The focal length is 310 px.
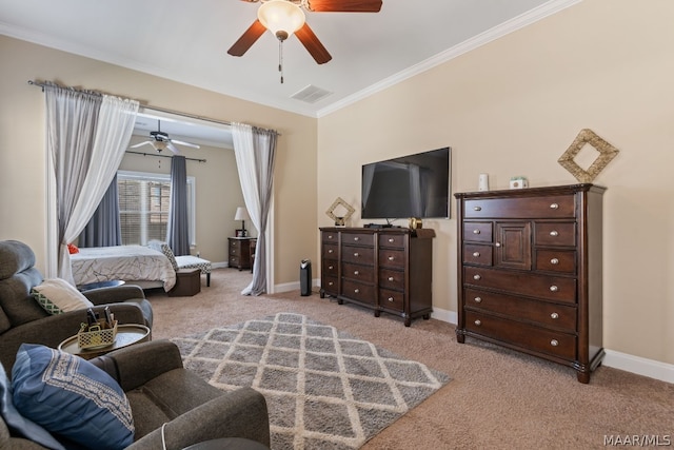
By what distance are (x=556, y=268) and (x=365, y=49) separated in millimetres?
2847

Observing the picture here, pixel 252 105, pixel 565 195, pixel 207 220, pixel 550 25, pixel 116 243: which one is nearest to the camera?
pixel 565 195

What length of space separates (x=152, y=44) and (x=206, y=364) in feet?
10.9

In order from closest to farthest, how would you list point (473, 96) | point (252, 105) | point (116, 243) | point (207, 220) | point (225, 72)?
1. point (473, 96)
2. point (225, 72)
3. point (252, 105)
4. point (116, 243)
5. point (207, 220)

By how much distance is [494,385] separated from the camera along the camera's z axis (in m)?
2.22

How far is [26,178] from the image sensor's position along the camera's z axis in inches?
126

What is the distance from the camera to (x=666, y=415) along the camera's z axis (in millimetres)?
1862

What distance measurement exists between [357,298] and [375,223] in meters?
1.04

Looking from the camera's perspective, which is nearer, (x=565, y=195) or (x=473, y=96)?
(x=565, y=195)

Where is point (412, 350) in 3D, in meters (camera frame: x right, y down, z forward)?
(0.67, 1.12, 2.81)

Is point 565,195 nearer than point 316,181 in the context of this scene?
Yes

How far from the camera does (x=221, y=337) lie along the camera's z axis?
3.04 metres

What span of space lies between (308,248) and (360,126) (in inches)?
85.3

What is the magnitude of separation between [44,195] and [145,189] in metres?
3.83

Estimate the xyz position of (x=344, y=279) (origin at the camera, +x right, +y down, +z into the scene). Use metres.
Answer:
(0.11, 0.74, 4.26)

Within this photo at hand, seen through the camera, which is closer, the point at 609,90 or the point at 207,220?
the point at 609,90

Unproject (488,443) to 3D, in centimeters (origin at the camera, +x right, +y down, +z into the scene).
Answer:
(79, 114, 165)

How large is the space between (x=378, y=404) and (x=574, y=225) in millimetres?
1865

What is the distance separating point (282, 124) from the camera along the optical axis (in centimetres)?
509

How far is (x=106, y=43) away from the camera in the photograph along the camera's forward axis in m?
3.40

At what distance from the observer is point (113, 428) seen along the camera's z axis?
0.95m

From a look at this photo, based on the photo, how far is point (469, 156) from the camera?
3379mm

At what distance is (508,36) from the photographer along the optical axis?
10.1ft
